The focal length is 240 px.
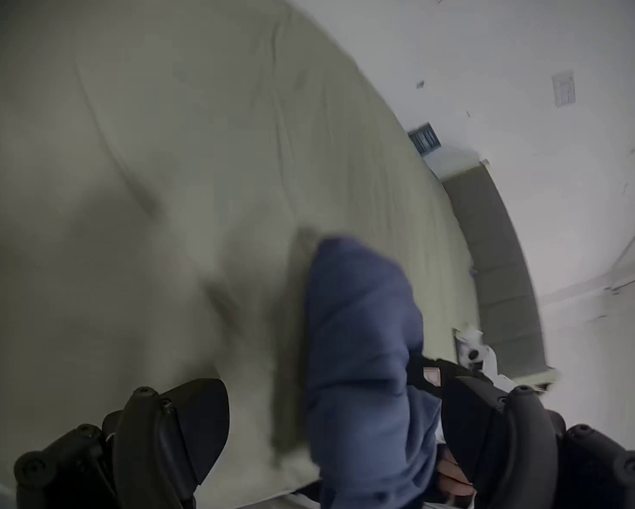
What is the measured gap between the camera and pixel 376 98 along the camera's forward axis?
0.725 meters

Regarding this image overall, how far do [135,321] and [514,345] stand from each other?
1.085m

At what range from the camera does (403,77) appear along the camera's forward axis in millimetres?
865

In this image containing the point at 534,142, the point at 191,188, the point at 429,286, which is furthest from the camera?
the point at 534,142

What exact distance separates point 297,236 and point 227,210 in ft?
0.207

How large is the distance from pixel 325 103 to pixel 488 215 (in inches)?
41.60

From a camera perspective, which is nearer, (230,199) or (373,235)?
(230,199)

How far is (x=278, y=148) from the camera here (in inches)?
8.22

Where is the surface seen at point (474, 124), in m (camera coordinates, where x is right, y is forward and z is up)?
(0.813, 1.003, 0.708)

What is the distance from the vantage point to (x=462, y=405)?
0.071 meters

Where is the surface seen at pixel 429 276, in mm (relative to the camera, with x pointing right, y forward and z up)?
(234, 473, -44)

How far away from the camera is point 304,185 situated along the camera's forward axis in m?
0.222

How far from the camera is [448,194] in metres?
1.193

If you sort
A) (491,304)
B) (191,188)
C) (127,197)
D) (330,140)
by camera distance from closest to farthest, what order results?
1. (127,197)
2. (191,188)
3. (330,140)
4. (491,304)

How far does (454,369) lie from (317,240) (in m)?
0.179

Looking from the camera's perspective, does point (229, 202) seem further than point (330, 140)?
No

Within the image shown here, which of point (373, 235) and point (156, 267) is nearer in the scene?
point (156, 267)

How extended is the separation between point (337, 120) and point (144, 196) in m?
0.317

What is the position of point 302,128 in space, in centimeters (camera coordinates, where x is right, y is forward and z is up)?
(-1.8, 25.5, 14.2)

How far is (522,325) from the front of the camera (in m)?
0.704

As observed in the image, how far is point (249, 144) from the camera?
0.181 m

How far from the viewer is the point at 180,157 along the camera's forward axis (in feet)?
0.429

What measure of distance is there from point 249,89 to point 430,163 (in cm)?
135.1
